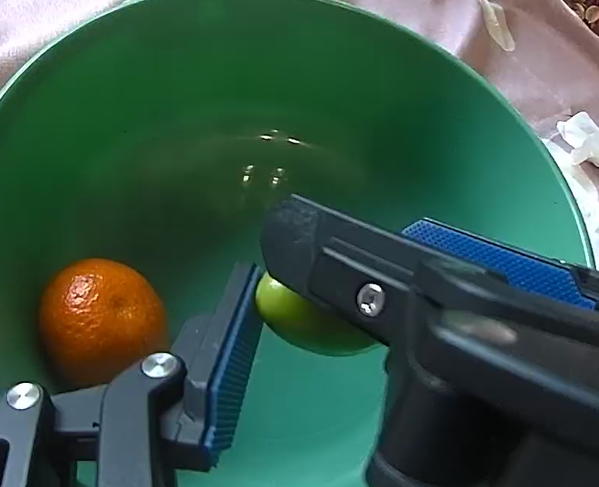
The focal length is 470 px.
How far into the scene is the spot at pixel column 159, row 292, counting from the camera (cm)? Digits only. 17.9
I'd like to know the distance between the spot at pixel column 94, row 52 and the spot at pixel column 389, row 143. I need it in cm. Digits only. 13.4
I'm trying to tell which is farther from the camera, the spot at pixel column 94, row 52 or the spot at pixel column 492, row 191. spot at pixel column 492, row 191
What's the z-distance of the spot at pixel column 12, row 449 from the camera (cm)? Digits only. 6.4
In this photo, does the spot at pixel column 175, row 144 lie less than 30 cm from the point the shot was taken from? Yes
What is the direct line distance between the spot at pixel column 159, row 292 and the spot at pixel column 492, row 191 (cm)? Digits only. 14.1
Tell me the distance from the camera to the spot at pixel column 389, row 143. I need it in cm. Digits only. 21.0
